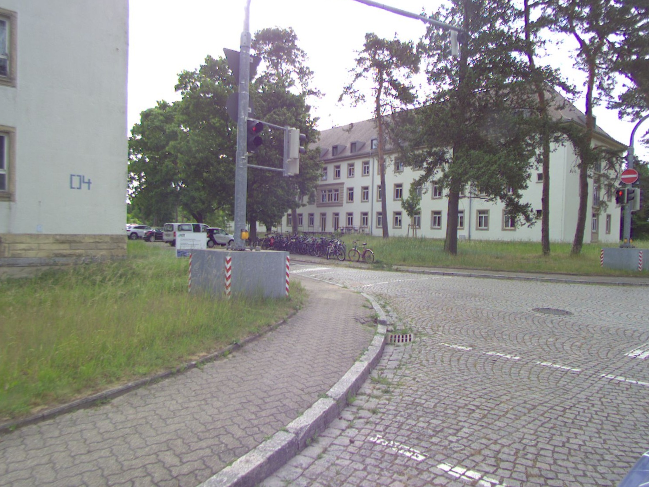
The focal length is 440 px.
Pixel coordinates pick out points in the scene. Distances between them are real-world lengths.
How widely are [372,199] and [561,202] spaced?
24.0 metres

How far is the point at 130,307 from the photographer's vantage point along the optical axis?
6.30 metres

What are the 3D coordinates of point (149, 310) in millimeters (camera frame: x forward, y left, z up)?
(6375, 2589, -952)

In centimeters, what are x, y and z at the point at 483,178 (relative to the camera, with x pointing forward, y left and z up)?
(1711, -613, 243)

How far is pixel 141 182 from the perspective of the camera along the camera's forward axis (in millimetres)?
49585

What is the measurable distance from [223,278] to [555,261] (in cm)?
1837

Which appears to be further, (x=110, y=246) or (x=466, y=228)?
(x=466, y=228)

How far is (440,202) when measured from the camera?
52.3m

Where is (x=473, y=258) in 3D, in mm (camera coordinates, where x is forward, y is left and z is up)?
(21058, -7077, -689)

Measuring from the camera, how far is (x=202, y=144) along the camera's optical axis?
2642 cm

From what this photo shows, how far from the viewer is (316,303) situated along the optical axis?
885 cm

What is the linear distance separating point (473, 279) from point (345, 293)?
5958mm

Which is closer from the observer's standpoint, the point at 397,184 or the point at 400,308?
the point at 400,308

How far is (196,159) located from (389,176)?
35.2m

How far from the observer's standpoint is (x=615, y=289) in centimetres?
1310

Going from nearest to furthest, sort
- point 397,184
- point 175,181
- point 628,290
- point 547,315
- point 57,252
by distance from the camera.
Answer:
point 547,315 < point 628,290 < point 57,252 < point 175,181 < point 397,184

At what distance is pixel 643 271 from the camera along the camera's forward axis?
58.4ft

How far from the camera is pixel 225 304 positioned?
644 cm

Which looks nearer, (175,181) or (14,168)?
(14,168)

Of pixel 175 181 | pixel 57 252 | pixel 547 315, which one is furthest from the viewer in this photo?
pixel 175 181

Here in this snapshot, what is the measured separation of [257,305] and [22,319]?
3.35 m

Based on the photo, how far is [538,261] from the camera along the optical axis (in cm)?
2187

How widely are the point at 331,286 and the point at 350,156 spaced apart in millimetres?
52522
